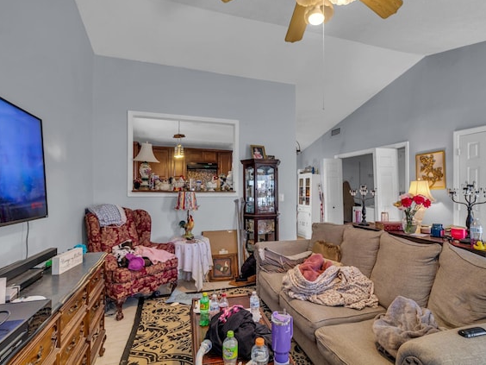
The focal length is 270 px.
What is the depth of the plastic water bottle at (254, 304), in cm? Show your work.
Endpoints: (252, 291), (256, 322)
Physical span ≈ 22.3 cm
Span in the image = √((256 − 252)² + (322 − 291)²) = 31 px
Depth = focal length × physical span / span in the image = 270 × 22.3 / 31 = 194.2 cm
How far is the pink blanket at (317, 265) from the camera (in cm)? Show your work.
Endpoints: (306, 280), (329, 259)
Physical span ≈ 26.5 cm
Span in the image = √((329 − 306)² + (280 − 259)²) = 31 px
Depth = focal length × physical span / span in the image = 270 × 26.5 / 31 = 230.8 cm
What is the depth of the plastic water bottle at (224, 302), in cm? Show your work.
Endpoints: (222, 292), (223, 310)
Physical span ≈ 13.0 cm
Span in the image = √((223 − 222)² + (310 − 292)²) = 18 px
Depth = focal length × physical span / span in the image = 270 × 13.0 / 18 = 195.0 cm
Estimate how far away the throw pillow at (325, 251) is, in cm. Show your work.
Endpoints: (312, 246), (340, 255)
Physical span ≈ 29.2 cm
Span in the image = √((340 − 312)² + (255 − 246)²) = 29 px
Depth = focal length × physical span / span in the image = 270 × 29.2 / 29 = 271.9 cm
